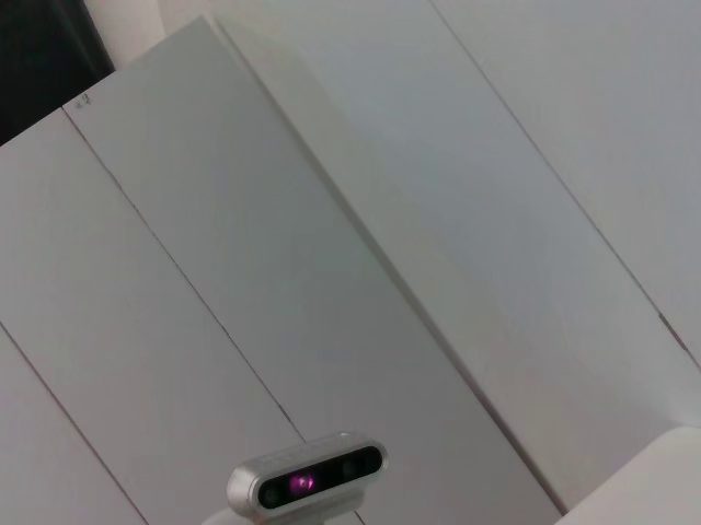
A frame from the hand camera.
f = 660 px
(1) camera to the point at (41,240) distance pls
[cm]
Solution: ~143.6 cm
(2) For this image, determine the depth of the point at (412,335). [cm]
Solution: ~146.8 cm
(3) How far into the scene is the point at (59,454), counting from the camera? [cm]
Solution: ~141.5 cm
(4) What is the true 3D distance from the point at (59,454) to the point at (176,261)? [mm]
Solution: ~472 mm
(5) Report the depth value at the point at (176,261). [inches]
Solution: ~57.1 in
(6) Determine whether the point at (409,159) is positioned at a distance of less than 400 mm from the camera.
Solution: no
